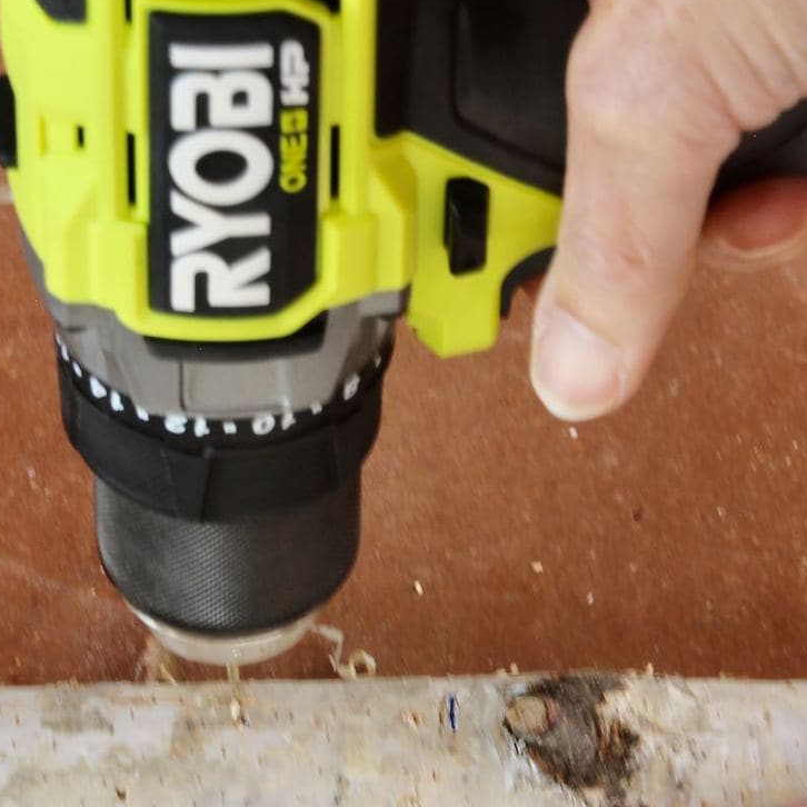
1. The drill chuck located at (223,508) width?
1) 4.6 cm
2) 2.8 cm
1
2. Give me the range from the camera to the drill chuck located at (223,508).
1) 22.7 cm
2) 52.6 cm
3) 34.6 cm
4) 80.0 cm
3
